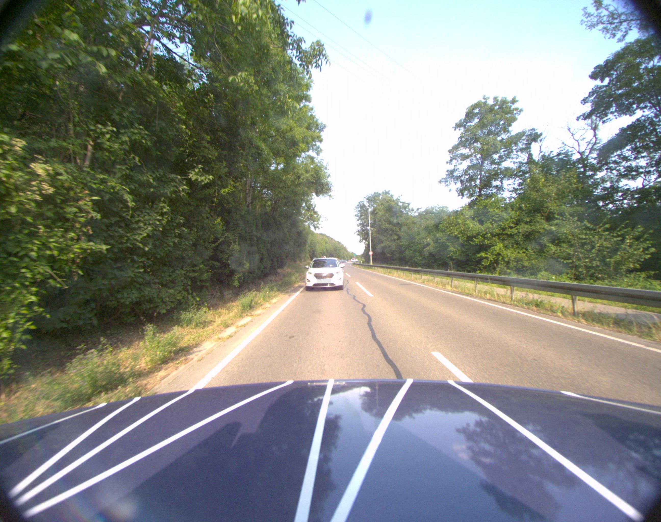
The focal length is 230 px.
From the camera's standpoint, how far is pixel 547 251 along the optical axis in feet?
43.9

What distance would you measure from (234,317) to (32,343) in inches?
137

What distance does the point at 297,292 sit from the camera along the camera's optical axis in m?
12.1

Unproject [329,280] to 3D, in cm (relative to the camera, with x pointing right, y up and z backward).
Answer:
(-13, -81, -1108)

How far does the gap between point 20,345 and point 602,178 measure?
3454 cm

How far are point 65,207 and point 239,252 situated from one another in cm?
506

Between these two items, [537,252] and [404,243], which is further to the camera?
[404,243]

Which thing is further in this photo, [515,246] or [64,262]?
[515,246]

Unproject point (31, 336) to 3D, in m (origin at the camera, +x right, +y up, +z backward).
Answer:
(-3.98, -0.97, -3.07)

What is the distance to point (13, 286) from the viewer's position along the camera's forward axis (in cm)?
262

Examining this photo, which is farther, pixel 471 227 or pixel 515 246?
pixel 471 227

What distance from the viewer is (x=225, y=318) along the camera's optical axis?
6.98 metres

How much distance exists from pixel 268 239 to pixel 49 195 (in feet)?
30.4

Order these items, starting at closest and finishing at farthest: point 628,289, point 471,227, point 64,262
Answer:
point 64,262 → point 628,289 → point 471,227

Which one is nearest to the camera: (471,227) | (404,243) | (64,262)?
(64,262)

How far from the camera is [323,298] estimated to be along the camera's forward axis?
33.2ft

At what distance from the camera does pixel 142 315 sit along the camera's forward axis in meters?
4.75

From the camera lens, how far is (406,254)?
33.9m

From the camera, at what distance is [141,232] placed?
4534mm

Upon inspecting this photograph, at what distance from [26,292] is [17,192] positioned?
1207 millimetres

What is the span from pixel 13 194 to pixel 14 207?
196mm

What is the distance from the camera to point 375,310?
746cm

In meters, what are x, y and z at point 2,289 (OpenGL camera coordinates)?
(-3.70, -0.29, -2.61)
